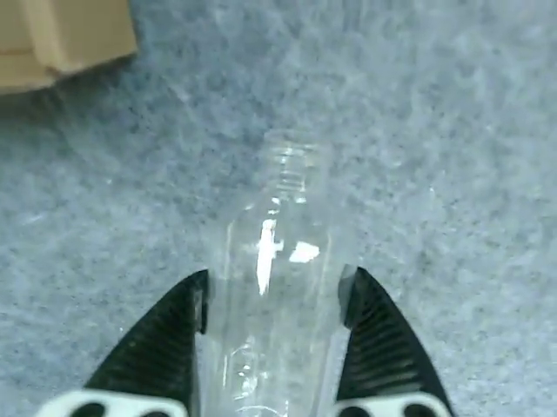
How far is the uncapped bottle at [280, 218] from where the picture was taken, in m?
0.127
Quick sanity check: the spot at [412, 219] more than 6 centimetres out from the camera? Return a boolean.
true
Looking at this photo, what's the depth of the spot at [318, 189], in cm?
12.5
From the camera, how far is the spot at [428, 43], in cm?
11.0
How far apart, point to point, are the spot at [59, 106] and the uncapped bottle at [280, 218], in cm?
7.8
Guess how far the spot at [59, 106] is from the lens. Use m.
0.124
